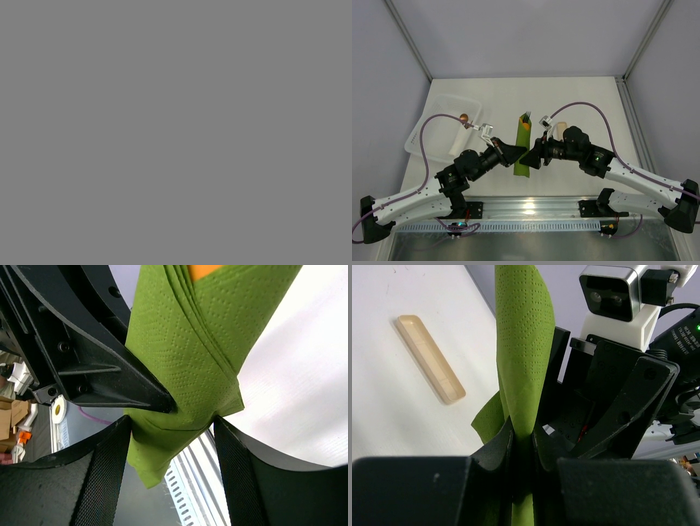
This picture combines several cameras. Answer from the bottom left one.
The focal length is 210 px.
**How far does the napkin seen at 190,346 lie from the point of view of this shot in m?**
Approximately 0.078 m.

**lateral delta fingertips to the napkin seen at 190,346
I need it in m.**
That's 0.009 m right.

